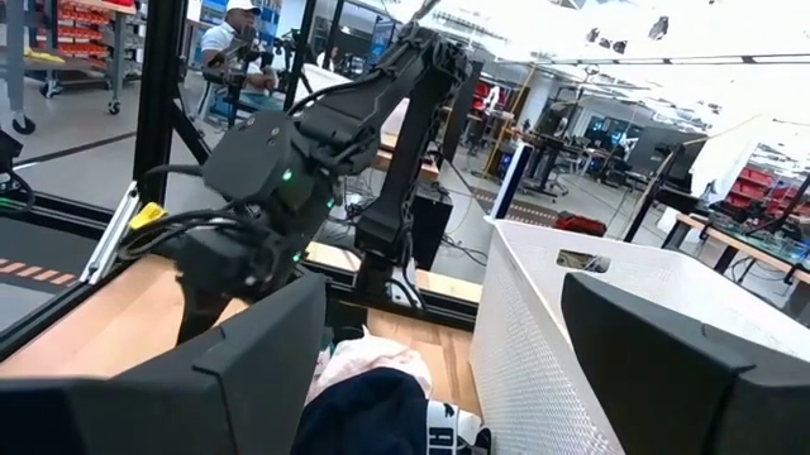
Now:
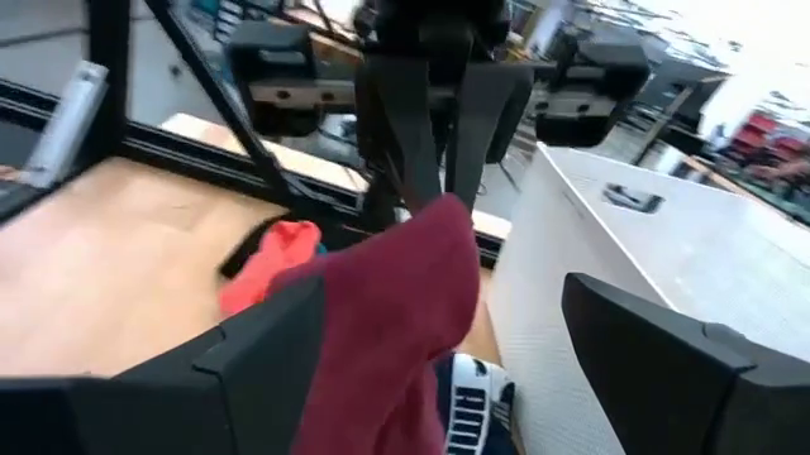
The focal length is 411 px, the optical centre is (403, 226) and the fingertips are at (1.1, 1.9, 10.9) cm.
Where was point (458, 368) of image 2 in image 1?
[431, 411]
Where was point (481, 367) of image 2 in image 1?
[450, 409]
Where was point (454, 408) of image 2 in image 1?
[429, 446]
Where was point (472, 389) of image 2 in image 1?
[442, 429]
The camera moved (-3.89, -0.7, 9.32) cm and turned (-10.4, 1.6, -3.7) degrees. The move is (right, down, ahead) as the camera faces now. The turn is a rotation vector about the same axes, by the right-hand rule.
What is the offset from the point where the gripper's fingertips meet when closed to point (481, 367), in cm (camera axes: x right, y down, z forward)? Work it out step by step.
Match in image 1: (450, 409)
Lens distortion: small
With the camera's turn undone = (450, 409) rotated by (10.4, -1.6, 3.7) degrees = (427, 327)
Parallax in x = 427 - 481 = -54 px
Pixels from centre = 427 - 403 = 24 px
Depth = (focal length × move right - pixels from centre × move ahead) / parallax = (411 × (-3.89) - 24 × 9.32) / (-54) = (-1598.79 - 223.68) / (-54) = -1822.47 / (-54) = 33.7 cm
Right of the camera = (x - centre x) × depth / focal length = (481 - 403) × 33.7 / 411 = 6.4 cm
Down from the camera = (y - centre y) × depth / focal length = (367 - 226) × 33.7 / 411 = 11.6 cm
Offset = (right, down, depth) - fingertips = (6.4, 11.6, 33.7) - (1.1, 1.9, 10.9) = (5.3, 9.7, 22.8) cm
Between the fingers? no
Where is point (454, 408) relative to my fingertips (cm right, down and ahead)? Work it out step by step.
Match in image 1: (429, 446)
Lens distortion: small
With the camera's turn undone = (429, 446) rotated by (10.4, -1.6, 3.7) degrees = (405, 358)
Parallax in y = 358 - 408 = -50 px
Pixels from centre = 358 - 226 = 132 px
Depth = (focal length × move down - pixels from centre × move ahead) / parallax = (411 × (-0.7) - 132 × 9.32) / (-50) = (-287.7 - 1230.24) / (-50) = -1517.94 / (-50) = 30.4 cm
Right of the camera ≈ 3.9 cm
Down from the camera ≈ 13.6 cm
Offset = (right, down, depth) - fingertips = (3.9, 13.6, 30.4) - (1.1, 1.9, 10.9) = (2.8, 11.7, 19.5) cm
Between the fingers? no
